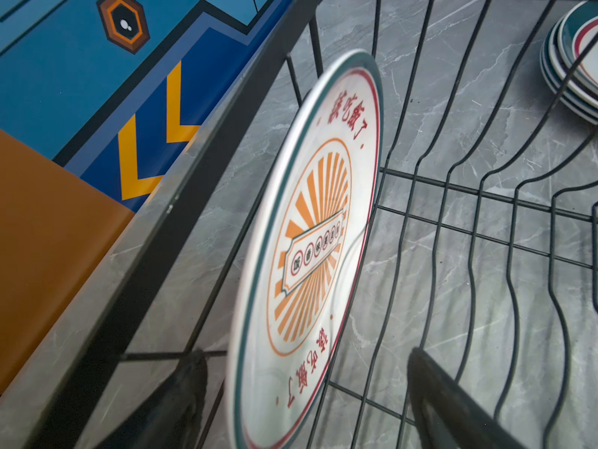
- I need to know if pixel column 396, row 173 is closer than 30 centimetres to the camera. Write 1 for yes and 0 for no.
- 1
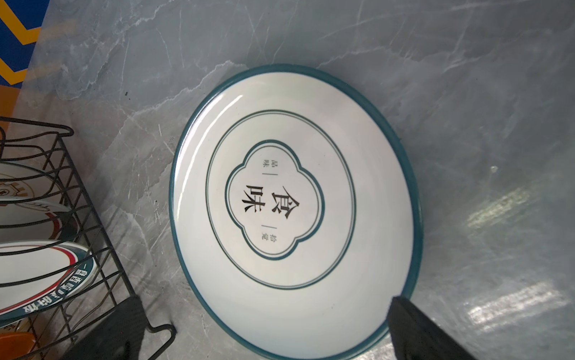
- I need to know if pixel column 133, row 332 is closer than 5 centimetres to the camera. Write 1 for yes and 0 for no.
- 0
